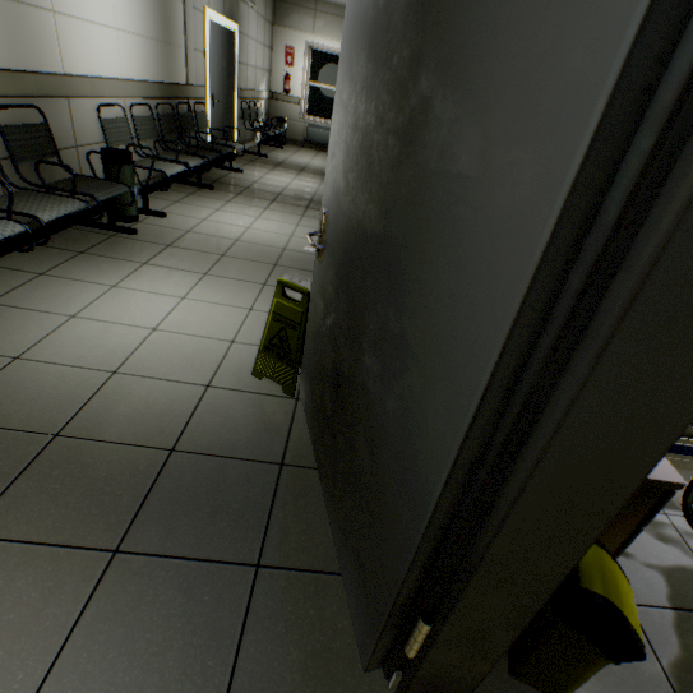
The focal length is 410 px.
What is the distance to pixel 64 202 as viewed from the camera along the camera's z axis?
3146 mm

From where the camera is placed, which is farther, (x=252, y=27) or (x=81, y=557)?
(x=252, y=27)

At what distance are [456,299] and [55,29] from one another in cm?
464

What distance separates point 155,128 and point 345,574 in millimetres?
5766

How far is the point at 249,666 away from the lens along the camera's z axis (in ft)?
4.03

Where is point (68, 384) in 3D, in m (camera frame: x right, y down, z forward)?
(-1.42, 0.20, 2.18)

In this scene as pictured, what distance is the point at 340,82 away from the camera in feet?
5.19

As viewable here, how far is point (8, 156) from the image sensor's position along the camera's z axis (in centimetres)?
335

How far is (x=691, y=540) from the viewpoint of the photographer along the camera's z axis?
1885 millimetres

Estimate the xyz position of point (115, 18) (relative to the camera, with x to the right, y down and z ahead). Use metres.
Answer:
(-2.32, -3.30, 4.42)

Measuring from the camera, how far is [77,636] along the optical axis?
1.25 meters

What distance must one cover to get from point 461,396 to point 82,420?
1.93m

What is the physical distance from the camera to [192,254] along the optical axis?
12.9 feet

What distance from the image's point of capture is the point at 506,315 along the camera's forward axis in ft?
2.02

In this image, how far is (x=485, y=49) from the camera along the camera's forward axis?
0.69 metres

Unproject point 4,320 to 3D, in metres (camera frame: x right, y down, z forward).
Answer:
(-2.03, -0.14, 2.57)

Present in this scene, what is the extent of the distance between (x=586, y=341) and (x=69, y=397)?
2314mm

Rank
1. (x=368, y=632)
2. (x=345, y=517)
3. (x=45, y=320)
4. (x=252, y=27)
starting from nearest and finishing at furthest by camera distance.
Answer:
1. (x=368, y=632)
2. (x=345, y=517)
3. (x=45, y=320)
4. (x=252, y=27)

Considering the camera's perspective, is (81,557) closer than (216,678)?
No

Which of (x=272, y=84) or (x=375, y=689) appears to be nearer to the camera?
(x=375, y=689)

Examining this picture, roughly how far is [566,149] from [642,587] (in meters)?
1.97

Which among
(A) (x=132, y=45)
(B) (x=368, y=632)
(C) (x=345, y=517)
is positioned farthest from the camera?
(A) (x=132, y=45)

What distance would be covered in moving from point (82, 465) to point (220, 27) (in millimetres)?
8035
